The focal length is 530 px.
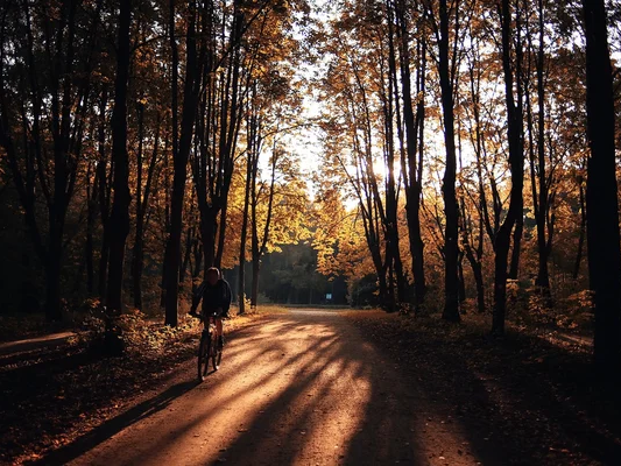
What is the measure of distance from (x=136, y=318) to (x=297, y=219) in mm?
28246

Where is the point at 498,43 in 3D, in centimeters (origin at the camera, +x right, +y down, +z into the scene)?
(661, -668, 1872)

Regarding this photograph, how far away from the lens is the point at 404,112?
70.4 feet

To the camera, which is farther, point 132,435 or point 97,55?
point 97,55

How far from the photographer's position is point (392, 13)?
18644mm

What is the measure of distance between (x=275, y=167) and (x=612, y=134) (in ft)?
98.7

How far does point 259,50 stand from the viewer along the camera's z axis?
63.4 ft

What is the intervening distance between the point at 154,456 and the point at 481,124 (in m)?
22.6

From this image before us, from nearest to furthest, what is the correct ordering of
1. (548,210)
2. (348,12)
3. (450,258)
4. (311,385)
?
(311,385)
(450,258)
(348,12)
(548,210)

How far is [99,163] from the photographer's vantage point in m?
22.5

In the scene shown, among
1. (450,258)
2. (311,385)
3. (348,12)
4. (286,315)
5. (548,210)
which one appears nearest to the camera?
(311,385)

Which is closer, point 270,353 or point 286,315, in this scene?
point 270,353

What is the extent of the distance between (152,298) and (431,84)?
26788 mm

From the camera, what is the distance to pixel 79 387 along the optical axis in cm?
843

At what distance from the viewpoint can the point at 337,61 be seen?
26104mm

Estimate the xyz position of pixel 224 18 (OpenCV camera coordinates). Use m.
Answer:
(-3.32, -8.27, 20.26)

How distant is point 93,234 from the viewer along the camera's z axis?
31.0m

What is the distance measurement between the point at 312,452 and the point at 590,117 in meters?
6.84

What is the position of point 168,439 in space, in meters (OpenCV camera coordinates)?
(-1.65, 2.40, 6.11)

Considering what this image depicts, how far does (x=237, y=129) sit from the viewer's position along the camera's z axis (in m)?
25.6

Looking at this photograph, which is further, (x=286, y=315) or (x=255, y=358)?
(x=286, y=315)

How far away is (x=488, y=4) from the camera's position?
608 inches

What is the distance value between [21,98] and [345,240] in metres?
27.5
